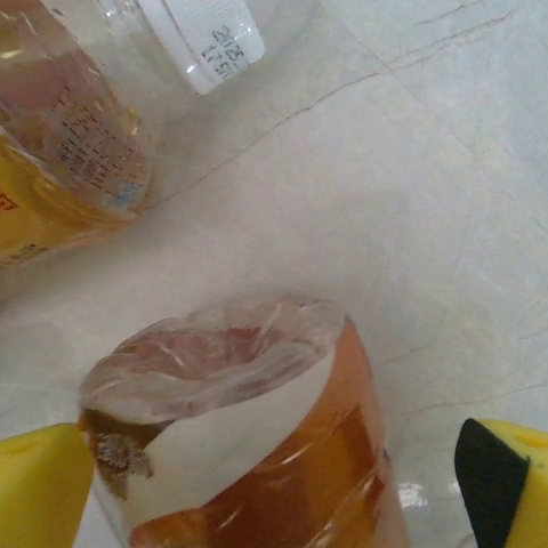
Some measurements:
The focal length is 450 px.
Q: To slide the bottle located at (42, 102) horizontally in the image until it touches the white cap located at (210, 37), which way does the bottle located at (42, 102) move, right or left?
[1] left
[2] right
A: 2
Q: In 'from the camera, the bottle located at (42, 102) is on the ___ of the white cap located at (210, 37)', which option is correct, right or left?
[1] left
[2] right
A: 1
